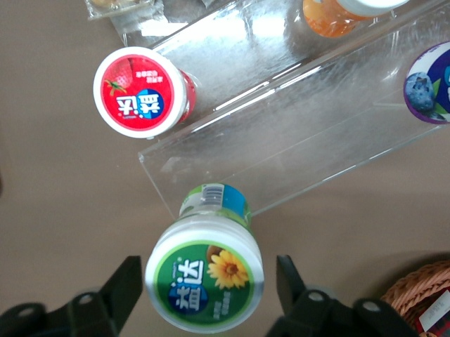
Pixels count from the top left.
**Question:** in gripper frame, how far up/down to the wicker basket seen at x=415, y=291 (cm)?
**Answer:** down by 11.2

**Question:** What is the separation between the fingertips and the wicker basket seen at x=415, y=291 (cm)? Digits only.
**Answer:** 29.7

